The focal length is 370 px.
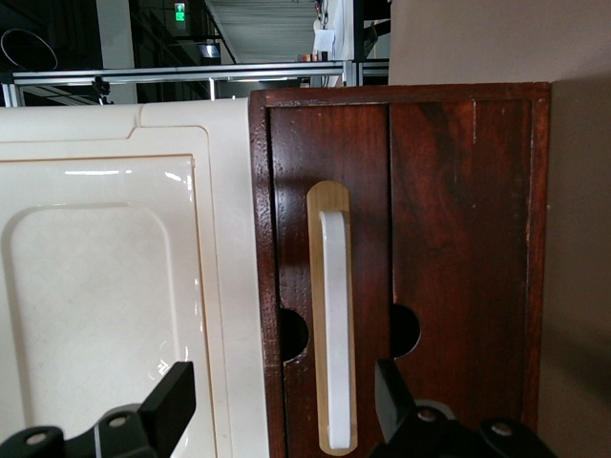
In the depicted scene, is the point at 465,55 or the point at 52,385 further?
the point at 465,55

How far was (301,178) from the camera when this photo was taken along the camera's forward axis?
0.821ft

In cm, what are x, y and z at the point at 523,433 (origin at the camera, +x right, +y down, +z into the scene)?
(5.6, 5.2, 9.6)

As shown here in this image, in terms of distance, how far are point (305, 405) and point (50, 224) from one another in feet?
0.729

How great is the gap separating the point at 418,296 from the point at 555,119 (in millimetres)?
149

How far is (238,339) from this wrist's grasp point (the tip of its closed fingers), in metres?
0.113

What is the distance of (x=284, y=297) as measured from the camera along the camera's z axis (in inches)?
10.33

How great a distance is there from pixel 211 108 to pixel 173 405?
0.616 ft

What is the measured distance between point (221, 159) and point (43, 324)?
0.175 m

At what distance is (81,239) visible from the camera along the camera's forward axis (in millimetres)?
255

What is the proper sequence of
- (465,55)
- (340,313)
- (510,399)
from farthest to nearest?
(465,55), (510,399), (340,313)

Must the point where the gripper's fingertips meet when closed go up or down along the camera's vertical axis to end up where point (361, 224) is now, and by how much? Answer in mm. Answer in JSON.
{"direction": "up", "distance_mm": 59}

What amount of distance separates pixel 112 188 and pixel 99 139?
33 mm

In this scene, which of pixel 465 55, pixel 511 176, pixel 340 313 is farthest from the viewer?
pixel 465 55

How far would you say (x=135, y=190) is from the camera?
251 mm

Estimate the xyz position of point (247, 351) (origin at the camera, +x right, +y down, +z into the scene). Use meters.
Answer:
(-0.044, 0.085, 0.269)

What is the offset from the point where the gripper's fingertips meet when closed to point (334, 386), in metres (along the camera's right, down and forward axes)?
(0.029, 0.046, 0.075)

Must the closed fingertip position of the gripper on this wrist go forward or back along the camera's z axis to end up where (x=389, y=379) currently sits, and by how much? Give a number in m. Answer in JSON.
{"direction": "back", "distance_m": 0.033}

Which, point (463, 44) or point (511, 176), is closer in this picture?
point (511, 176)

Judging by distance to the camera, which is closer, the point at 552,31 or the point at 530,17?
the point at 552,31

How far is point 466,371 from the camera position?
0.271 metres

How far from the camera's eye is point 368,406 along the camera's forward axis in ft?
0.893

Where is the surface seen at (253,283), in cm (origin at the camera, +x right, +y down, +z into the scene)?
(-3.9, 3.5, 26.1)

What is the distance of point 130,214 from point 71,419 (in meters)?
0.163

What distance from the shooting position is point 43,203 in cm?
25.1

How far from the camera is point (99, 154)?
246 mm

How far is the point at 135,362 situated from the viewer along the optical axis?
0.884 ft
